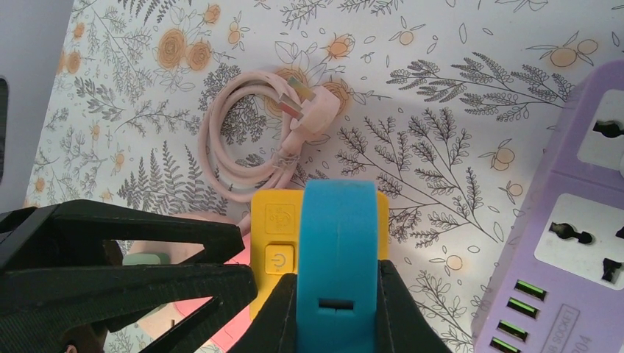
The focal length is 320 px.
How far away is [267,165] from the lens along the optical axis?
232 mm

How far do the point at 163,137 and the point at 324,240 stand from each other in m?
0.286

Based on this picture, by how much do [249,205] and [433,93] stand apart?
0.161m

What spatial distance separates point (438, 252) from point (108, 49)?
402mm

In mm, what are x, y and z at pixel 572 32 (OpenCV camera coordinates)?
(142, -80, 171)

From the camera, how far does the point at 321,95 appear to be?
0.205 metres

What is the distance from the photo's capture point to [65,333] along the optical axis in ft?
0.307

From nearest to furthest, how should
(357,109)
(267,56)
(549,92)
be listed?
(549,92) < (357,109) < (267,56)

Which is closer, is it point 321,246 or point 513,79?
point 321,246

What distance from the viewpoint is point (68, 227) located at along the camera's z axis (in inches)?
5.26

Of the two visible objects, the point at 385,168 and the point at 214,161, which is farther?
the point at 214,161

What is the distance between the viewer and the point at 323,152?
234mm

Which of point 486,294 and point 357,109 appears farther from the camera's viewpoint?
point 357,109

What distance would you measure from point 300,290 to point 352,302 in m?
0.013

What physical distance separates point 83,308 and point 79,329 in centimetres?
1.4

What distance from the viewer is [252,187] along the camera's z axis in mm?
260

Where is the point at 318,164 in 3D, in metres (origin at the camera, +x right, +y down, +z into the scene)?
(0.004, -0.011, 0.235)

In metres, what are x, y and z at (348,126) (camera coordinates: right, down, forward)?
(0.025, -0.038, 0.226)

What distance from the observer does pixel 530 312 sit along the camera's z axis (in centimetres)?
15.0

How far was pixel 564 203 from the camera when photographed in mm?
145

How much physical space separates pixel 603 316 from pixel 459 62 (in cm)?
14.9

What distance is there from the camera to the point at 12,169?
0.440 metres

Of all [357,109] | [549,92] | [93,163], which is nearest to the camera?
[549,92]
